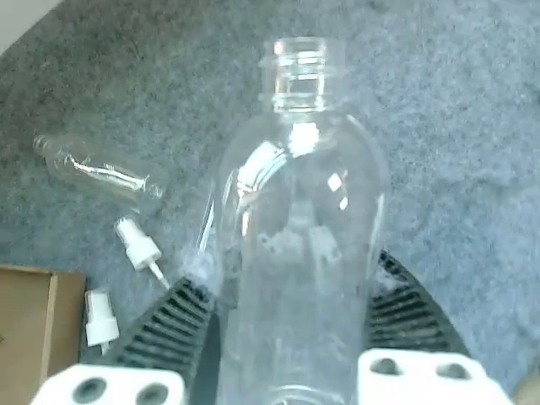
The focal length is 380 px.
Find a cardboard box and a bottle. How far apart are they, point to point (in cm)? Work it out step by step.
Cardboard box: pixel (42, 299), depth ≈ 31.9 cm
Bottle: pixel (93, 168), depth ≈ 33.4 cm
Offset across the image ≈ 11.7 cm
Depth offset = 33.4 - 31.9 = 1.5 cm
Distance = √(offset across the image² + depth offset²) = √(11.7² + 1.5²) = 11.8 cm
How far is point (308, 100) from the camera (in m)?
0.31
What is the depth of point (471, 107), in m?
0.31
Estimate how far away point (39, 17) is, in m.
0.34
